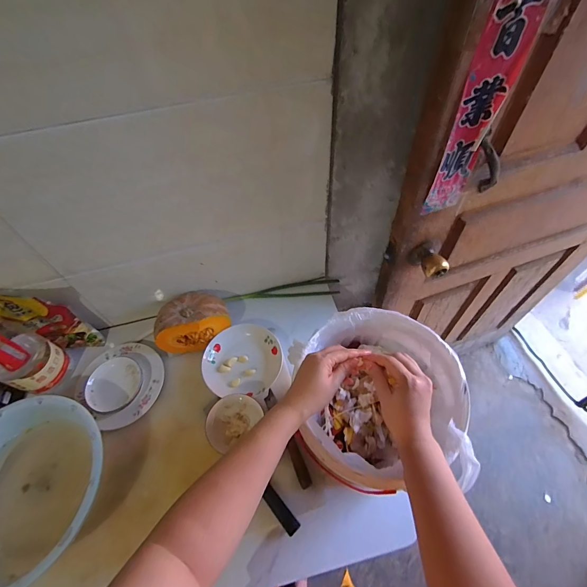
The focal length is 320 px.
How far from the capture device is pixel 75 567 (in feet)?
1.917

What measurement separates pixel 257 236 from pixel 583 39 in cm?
60.7

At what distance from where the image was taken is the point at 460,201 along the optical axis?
61.1 centimetres

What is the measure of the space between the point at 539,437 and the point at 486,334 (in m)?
0.433

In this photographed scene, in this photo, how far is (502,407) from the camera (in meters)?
1.366

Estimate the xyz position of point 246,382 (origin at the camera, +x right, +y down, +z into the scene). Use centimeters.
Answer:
(-10.8, 20.5, 74.9)

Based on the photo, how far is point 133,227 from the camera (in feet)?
2.208

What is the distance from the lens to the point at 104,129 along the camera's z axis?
1.627 ft

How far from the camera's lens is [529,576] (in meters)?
1.047

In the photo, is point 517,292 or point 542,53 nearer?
point 542,53

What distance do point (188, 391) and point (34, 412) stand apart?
0.998 feet

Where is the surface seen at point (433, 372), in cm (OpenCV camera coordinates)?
(23.8, 13.4, 55.6)

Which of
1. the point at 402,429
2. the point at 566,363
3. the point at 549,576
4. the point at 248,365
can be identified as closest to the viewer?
the point at 402,429

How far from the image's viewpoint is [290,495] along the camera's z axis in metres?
0.631

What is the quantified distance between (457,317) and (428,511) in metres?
0.837

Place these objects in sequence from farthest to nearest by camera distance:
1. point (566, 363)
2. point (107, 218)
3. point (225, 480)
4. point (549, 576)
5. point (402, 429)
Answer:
point (566, 363), point (549, 576), point (107, 218), point (402, 429), point (225, 480)

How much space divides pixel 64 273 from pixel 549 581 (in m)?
1.639

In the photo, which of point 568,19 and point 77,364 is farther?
point 77,364

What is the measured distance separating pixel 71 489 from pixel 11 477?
118mm

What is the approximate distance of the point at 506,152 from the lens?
0.550 metres

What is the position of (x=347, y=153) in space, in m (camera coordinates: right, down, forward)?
(0.107, -0.280, 0.646)

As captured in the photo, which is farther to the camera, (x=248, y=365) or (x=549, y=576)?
(x=549, y=576)

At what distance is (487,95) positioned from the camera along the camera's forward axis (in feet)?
1.453
